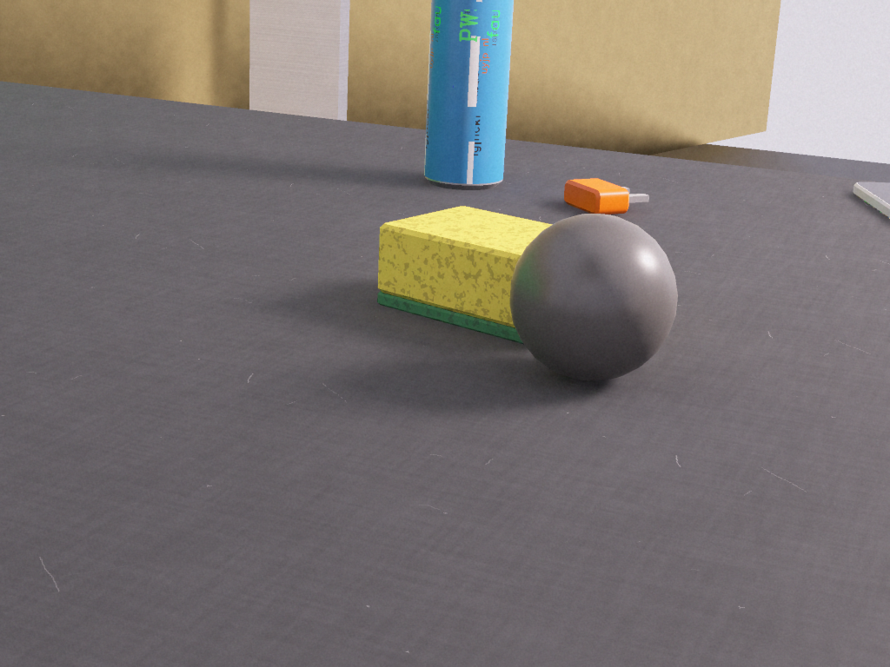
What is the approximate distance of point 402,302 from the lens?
2.129 ft

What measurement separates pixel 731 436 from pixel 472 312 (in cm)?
15.0

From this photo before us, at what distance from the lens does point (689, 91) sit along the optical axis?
5.21 m

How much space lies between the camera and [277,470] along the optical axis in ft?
1.53

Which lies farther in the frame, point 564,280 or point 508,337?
point 508,337

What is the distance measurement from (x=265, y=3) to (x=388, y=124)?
692 mm

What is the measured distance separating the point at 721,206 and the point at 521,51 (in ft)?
11.54

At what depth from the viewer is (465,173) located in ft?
3.02

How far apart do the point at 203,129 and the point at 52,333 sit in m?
0.54

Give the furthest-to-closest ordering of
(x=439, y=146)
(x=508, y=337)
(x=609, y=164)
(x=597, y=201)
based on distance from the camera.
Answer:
1. (x=609, y=164)
2. (x=439, y=146)
3. (x=597, y=201)
4. (x=508, y=337)

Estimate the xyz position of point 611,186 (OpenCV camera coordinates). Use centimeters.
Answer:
(10.4, -9.2, 88.0)

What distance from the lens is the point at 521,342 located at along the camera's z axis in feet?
2.01

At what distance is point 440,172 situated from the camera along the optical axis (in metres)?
0.93

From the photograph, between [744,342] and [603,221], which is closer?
[603,221]

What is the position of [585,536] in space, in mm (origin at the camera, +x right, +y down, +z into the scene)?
(43, 62, 429)

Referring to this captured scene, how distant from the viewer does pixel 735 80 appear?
17.942 feet

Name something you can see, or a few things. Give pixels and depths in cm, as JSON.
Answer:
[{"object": "charger", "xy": [600, 196], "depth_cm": 86.4}]

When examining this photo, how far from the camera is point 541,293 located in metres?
0.54
